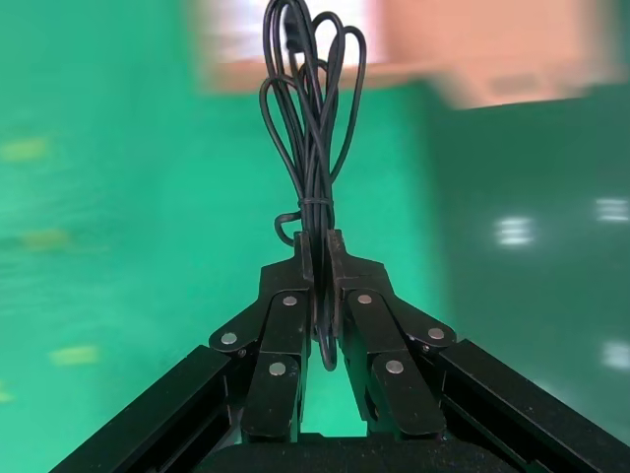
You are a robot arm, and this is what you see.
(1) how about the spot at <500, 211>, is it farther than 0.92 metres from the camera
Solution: No
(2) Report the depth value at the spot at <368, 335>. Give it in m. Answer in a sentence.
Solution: The depth is 0.099 metres.
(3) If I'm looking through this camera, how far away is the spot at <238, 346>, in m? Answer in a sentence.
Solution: The camera is 0.097 metres from the spot at <238, 346>.
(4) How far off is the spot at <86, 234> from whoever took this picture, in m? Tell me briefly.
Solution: Close to 0.280 metres.
